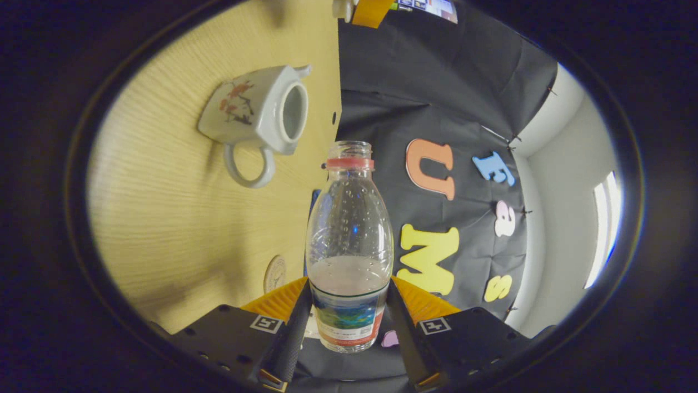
Seen from the camera, the teapot at (259, 115) lies at a depth of 75 mm.
Point (450, 299) has a depth from the camera of 626 mm.
Along the camera's viewing axis, point (365, 82) is 832 mm out.
The distance separating the teapot at (259, 115) and point (365, 82) is roughly 1042 mm.
Between point (497, 150) and point (484, 228), the distance is 824 mm.
In the real scene, point (302, 312) and point (348, 290) are separated by 37 mm, point to point.
From the viewpoint of this photo, point (497, 150) is 1037 mm away.
By my estimate, point (302, 312) is 90 mm from the camera.
